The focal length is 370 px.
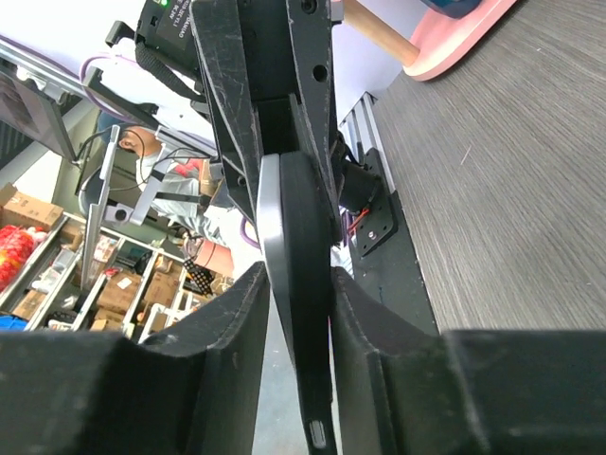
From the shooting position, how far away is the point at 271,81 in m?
0.19

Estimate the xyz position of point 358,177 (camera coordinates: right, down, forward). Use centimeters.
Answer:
(7.5, -6.8, 51.3)

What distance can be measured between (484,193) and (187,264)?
3.75 meters

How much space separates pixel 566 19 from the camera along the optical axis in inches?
14.32

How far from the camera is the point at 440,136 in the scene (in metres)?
0.47

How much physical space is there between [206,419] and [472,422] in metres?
0.05

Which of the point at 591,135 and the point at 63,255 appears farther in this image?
the point at 63,255

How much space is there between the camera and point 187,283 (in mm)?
3914

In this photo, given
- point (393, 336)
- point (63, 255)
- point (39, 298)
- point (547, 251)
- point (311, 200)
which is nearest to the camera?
point (393, 336)

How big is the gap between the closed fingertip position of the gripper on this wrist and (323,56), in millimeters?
102

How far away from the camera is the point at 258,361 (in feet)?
0.36

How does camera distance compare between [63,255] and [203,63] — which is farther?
[63,255]

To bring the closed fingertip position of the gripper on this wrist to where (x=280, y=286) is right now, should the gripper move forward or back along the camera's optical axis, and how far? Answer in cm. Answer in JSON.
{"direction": "back", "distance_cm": 3.8}

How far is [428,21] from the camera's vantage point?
0.57m

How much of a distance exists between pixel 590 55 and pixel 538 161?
0.10 m

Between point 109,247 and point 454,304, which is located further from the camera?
point 109,247

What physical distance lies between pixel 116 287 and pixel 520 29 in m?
3.96

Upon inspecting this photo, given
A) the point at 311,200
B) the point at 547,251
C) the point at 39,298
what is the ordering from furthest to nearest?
the point at 39,298
the point at 547,251
the point at 311,200

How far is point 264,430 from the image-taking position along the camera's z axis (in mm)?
537

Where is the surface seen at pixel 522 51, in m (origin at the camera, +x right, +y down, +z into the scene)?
(0.238, -0.192, 0.401)

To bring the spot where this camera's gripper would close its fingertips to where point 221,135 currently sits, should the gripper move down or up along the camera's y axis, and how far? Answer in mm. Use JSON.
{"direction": "up", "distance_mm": 67}

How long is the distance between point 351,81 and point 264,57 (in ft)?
2.02

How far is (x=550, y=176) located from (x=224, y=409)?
1.092ft

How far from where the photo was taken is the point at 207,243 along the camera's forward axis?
0.87 m

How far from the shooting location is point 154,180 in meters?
0.82

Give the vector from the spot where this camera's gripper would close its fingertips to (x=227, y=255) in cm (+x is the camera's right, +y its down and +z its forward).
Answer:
(-17.5, 4.8, 71.3)

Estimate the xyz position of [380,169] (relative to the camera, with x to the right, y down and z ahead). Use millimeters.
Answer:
(115, -87, 561)
